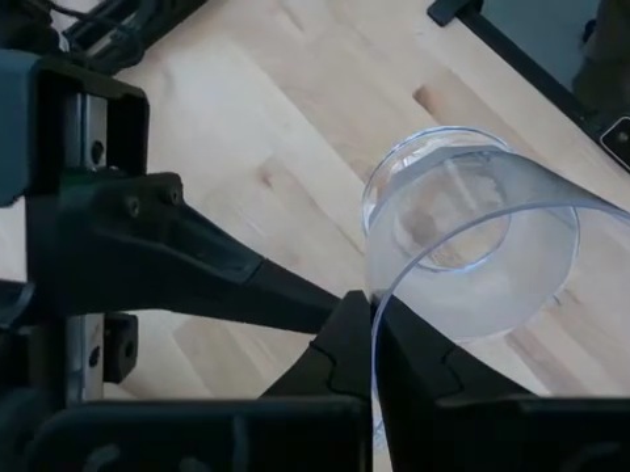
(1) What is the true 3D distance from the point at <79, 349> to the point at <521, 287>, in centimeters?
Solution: 13.6 centimeters
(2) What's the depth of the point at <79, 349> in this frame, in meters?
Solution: 0.126 meters
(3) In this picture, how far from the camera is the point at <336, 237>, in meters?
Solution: 0.404 meters
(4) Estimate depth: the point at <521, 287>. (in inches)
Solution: 5.2 inches
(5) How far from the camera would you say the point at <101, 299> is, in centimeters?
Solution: 11.0 centimeters
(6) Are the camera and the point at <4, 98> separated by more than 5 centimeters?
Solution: yes
